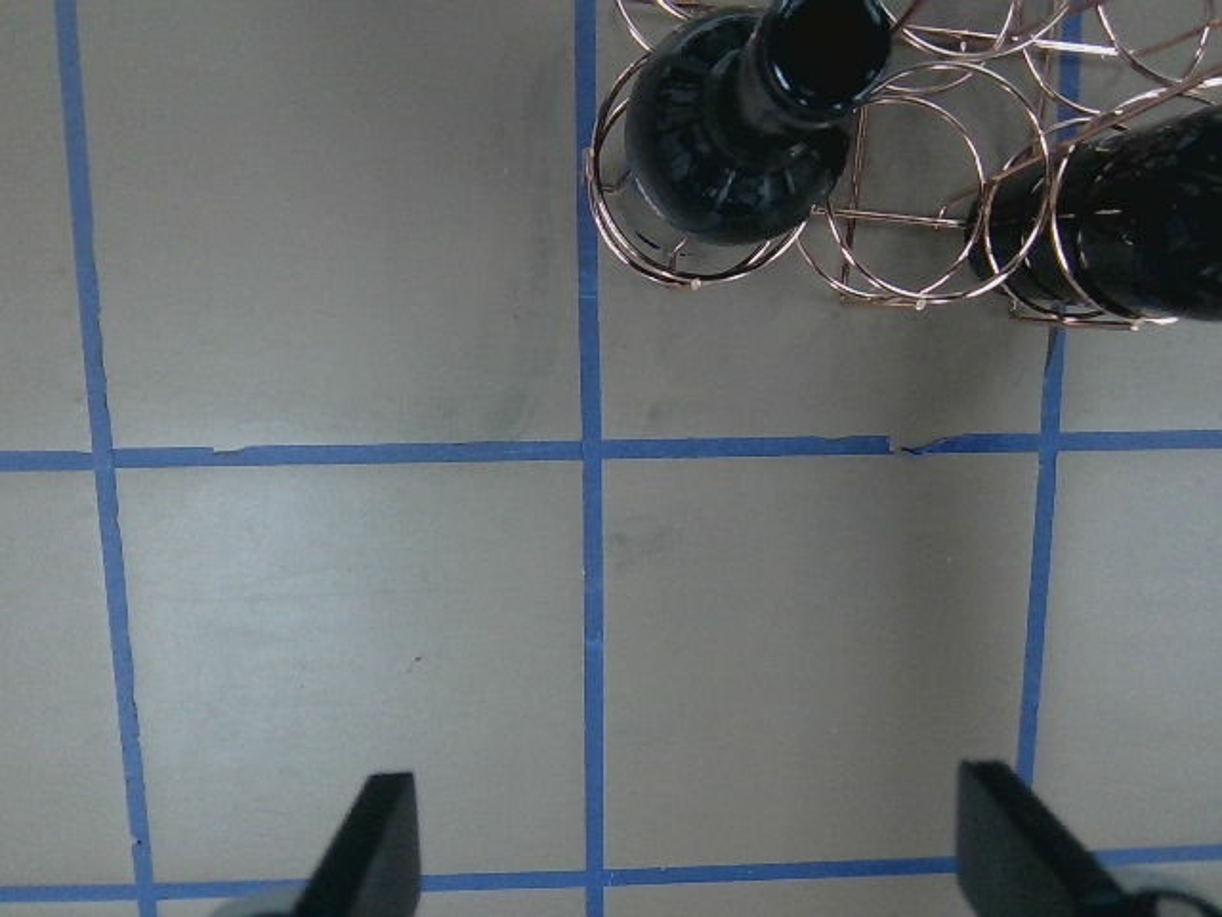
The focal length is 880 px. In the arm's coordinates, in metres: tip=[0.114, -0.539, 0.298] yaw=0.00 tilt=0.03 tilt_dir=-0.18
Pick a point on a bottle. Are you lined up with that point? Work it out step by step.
Bottle: at (739, 104)
Spot straight below the gripper: (623, 515)
Offset right in the picture ~ 0.025 m
Offset up in the picture ~ 0.142 m
Picture right, in the arm's axes = (cos(yaw), sin(yaw)) = (cos(0.00), sin(0.00)) = (1.000, 0.000)
Picture up, in the arm's axes = (-sin(yaw), cos(yaw)) = (0.000, 1.000)
Move = offset right * picture right + offset up * picture up = 0.025 * (1.000, 0.000) + 0.142 * (0.000, 1.000) = (0.025, 0.142) m
New position = tip + move = (0.114, -0.539) + (0.025, 0.142) = (0.139, -0.397) m
Distance to move = sqrt(0.025**2 + 0.142**2) = 0.144 m
Lined up (within 0.02 m)? 0.144 >= 0.02, so no
